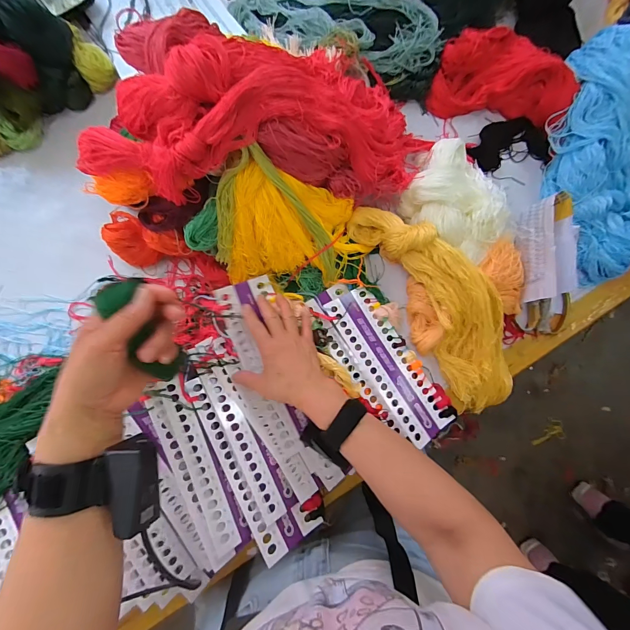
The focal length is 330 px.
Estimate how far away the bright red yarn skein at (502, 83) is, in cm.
54.2
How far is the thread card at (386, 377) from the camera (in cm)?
49.0
